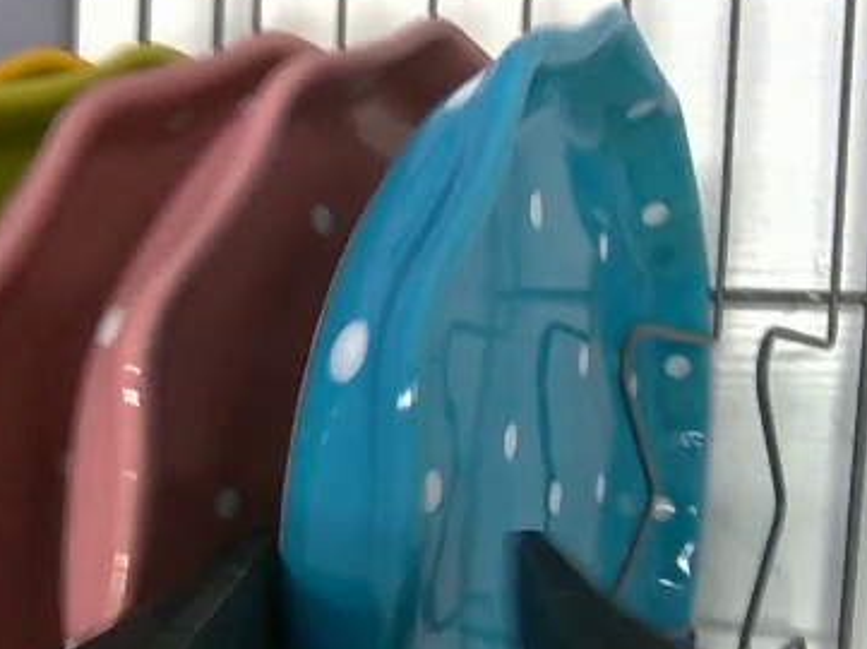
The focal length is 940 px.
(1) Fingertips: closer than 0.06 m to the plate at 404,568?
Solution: Yes
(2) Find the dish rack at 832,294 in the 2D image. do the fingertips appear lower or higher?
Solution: Lower
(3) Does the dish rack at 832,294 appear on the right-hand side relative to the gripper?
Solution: Yes
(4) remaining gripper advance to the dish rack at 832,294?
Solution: 12.5 cm
